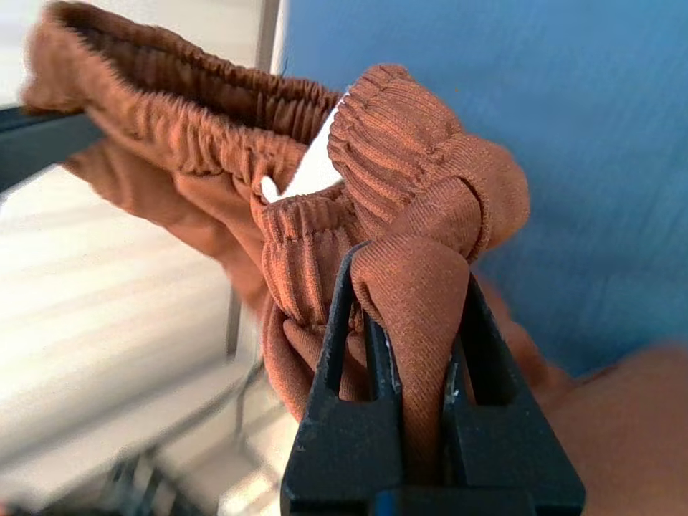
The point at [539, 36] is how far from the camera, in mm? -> Maybe 250 millimetres.
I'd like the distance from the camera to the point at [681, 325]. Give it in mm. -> Around 231 millimetres.
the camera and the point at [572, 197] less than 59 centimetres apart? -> Yep.
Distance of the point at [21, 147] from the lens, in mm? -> Approximately 210 millimetres.
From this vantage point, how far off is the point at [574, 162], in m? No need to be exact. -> It's about 0.25 metres away.
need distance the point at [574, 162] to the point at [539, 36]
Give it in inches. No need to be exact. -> Around 3 inches, point to point.
